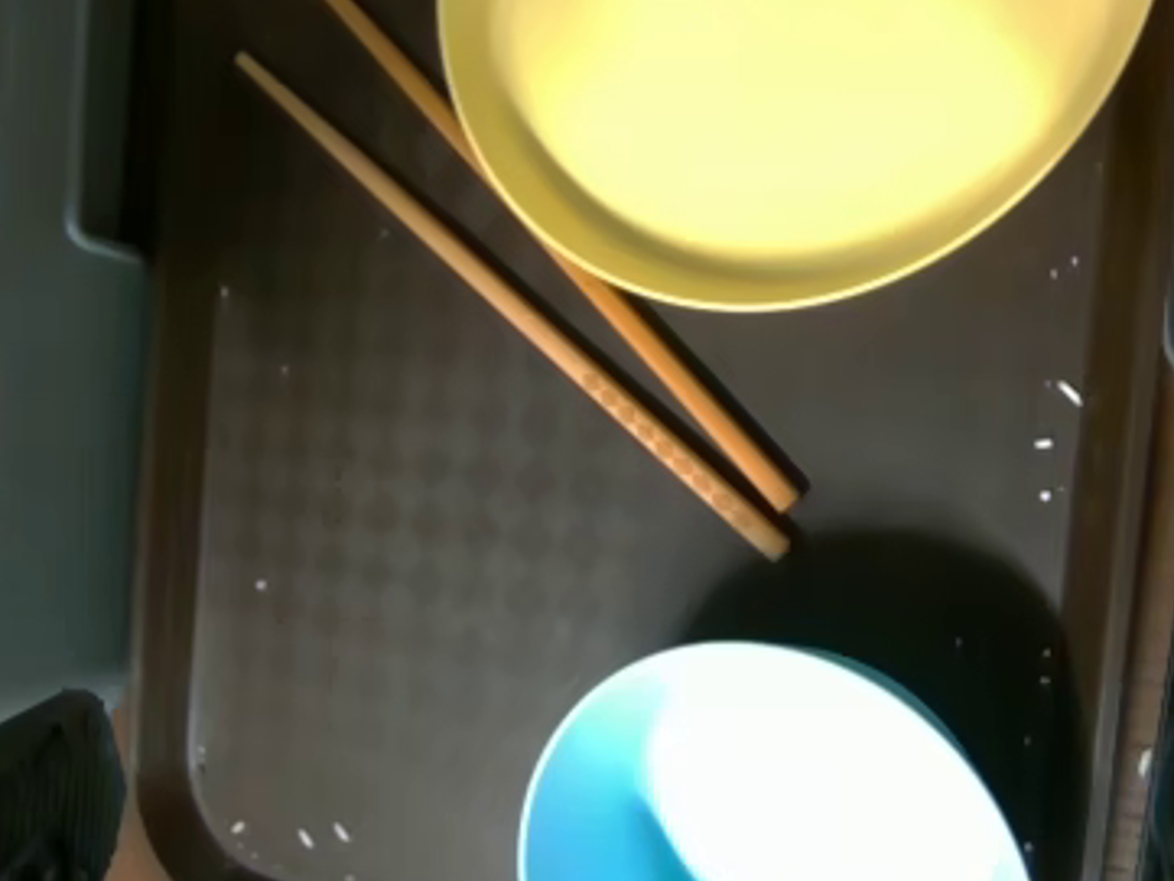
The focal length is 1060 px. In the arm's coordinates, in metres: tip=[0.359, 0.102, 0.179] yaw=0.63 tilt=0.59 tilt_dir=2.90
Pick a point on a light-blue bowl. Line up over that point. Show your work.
Light-blue bowl: pixel (769, 846)
Spot straight below the gripper: (918, 554)
Offset right in the picture ≈ -0.038 m
Offset up in the picture ≈ -0.079 m
Picture right, in the arm's axes = (cos(yaw), sin(yaw)) = (cos(0.63), sin(0.63)) = (0.808, 0.589)
Picture up, in the arm's axes = (-sin(yaw), cos(yaw)) = (-0.589, 0.808)
Move = offset right × picture right + offset up × picture up = -0.038 × (0.808, 0.589) + (-0.079) × (-0.589, 0.808) = (0.016, -0.086) m
Target = tip + move = (0.359, 0.102) + (0.016, -0.086) = (0.375, 0.016) m
Distance to move = √(0.016² + (-0.086)²) = 0.087 m
Lined up already (within 0.02 m)? 0.087 ≥ 0.02, so no
